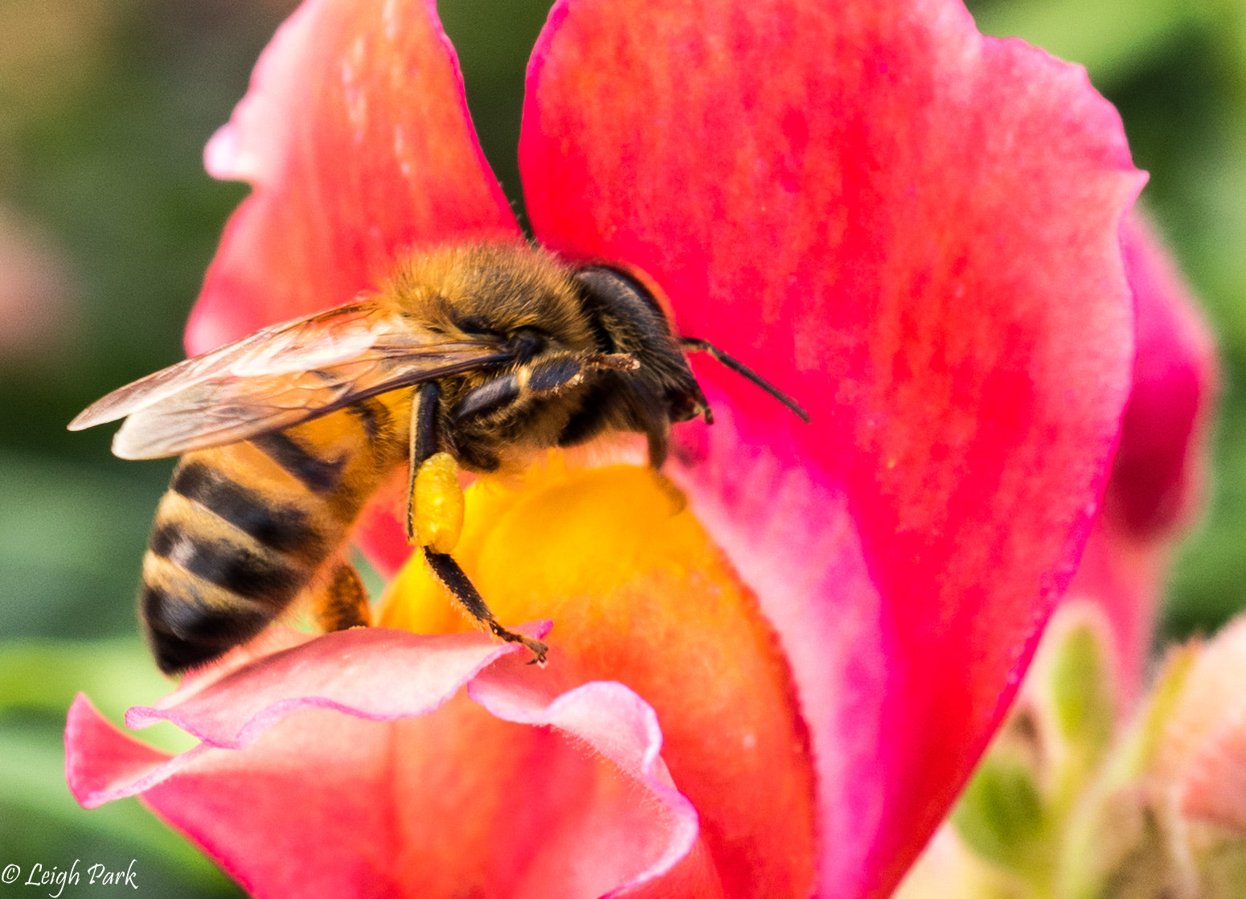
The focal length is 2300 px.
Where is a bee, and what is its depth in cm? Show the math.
Location: (379, 416)
Opposite edges: (149, 541), (658, 307)
Apparent size = √((658 - 149)² + (541 - 307)²) = 560 px
Physical size ≈ 1.2 cm
Distance = focal length · physical size / apparent size = 2300 · 1.2 / 560 = 4.9 cm
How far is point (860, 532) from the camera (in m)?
0.046
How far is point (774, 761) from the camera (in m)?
0.046
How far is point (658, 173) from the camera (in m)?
0.045
